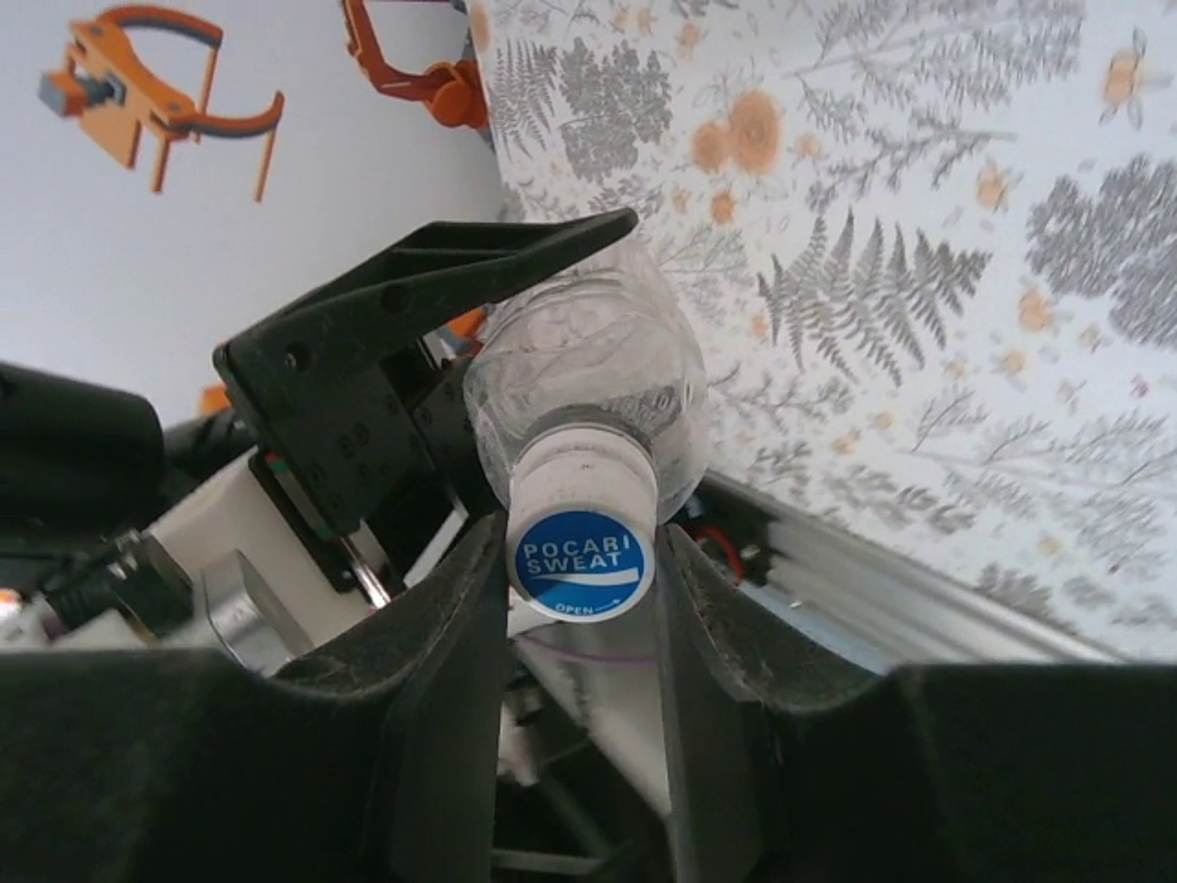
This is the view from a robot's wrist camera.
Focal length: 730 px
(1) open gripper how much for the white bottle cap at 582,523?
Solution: 2.7 centimetres
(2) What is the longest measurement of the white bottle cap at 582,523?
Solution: 3.9 centimetres
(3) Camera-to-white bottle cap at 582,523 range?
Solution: 13.1 centimetres
